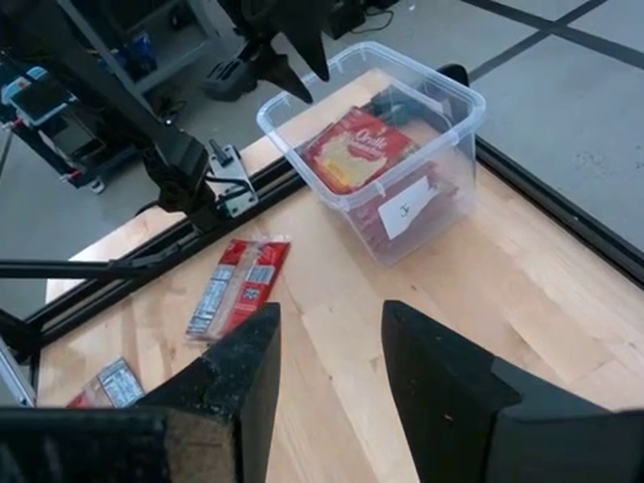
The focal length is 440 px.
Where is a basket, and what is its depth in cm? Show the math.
Position in the image: (420, 201)
Endpoints: (318, 198), (457, 83)
Size in pixels = √((457 − 318)² + (198 − 83)²) = 180 px
Actual size ≈ 18.8 cm
Depth = focal length × actual size ÷ size in pixels = 440 × 18.8 ÷ 180 = 46.0 cm
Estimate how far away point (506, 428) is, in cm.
5.5
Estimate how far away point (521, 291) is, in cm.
44.2
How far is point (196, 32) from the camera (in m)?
2.693
